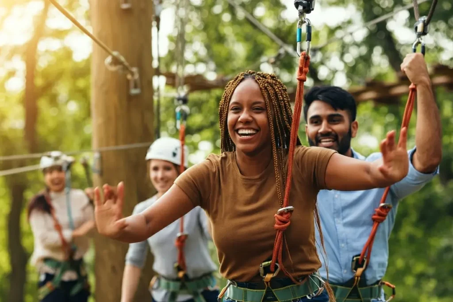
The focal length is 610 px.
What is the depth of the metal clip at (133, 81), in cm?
426.2
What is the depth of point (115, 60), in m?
4.121
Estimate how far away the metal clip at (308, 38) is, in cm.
228.7
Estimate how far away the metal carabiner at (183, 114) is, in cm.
417.6
